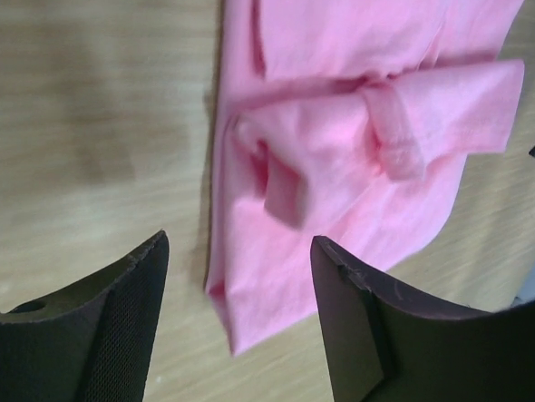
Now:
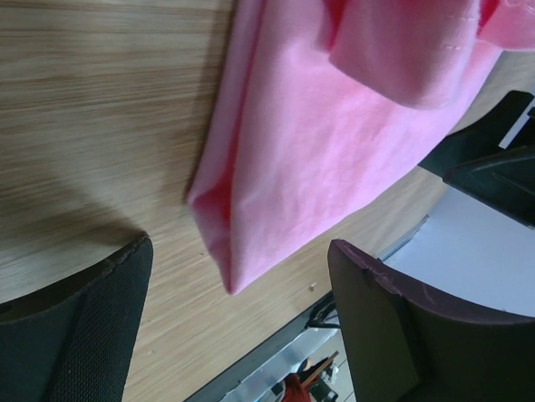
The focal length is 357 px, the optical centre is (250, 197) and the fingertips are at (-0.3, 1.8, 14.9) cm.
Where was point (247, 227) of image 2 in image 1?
[237, 306]
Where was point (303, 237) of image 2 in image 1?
[292, 315]
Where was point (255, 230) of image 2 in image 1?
[245, 308]
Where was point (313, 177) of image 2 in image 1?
[292, 272]
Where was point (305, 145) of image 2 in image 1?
[279, 249]
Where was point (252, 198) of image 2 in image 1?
[239, 286]
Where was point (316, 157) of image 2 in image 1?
[291, 258]
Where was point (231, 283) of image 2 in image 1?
[233, 346]
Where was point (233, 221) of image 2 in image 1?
[228, 302]
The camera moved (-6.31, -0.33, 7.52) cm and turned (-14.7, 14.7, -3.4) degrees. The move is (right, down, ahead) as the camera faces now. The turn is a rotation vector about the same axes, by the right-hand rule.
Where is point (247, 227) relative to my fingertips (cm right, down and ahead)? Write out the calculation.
Match in image 1: (237, 306)
Lens distortion: small
Corrected for the turn = (237, 306) rotated by (14.7, -14.7, 3.4) degrees = (141, 210)
Parallax in x = 141 - 247 = -106 px
Pixels from centre = 141 - 250 = -109 px
Depth = (focal length × move right - pixels from centre × move ahead) / parallax = (357 × (-6.31) - (-109) × 7.52) / (-106) = (-2252.67 - (-819.68)) / (-106) = -1432.99 / (-106) = 13.5 cm
Right of the camera = (x - centre x) × depth / focal length = (247 - 250) × 13.5 / 357 = -0.1 cm
Down from the camera = (y - centre y) × depth / focal length = (227 - 197) × 13.5 / 357 = 1.1 cm
Offset = (right, down, depth) - fingertips = (-0.1, 1.1, 13.5) - (-0.3, 1.8, 14.9) = (0.2, -0.7, -1.4) cm
Between the fingers? maybe
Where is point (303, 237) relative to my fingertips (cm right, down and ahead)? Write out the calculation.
Match in image 1: (292, 315)
Lens distortion: small
Corrected for the turn = (292, 315) rotated by (14.7, -14.7, 3.4) degrees = (196, 219)
Parallax in x = 196 - 303 = -107 px
Pixels from centre = 196 - 250 = -54 px
Depth = (focal length × move right - pixels from centre × move ahead) / parallax = (357 × (-6.31) - (-54) × 7.52) / (-107) = (-2252.67 - (-406.08)) / (-107) = -1846.59 / (-107) = 17.3 cm
Right of the camera = (x - centre x) × depth / focal length = (303 - 250) × 17.3 / 357 = 2.6 cm
Down from the camera = (y - centre y) × depth / focal length = (237 - 197) × 17.3 / 357 = 1.9 cm
Offset = (right, down, depth) - fingertips = (2.6, 1.9, 17.3) - (-0.3, 1.8, 14.9) = (2.9, 0.1, 2.4) cm
Between the fingers? maybe
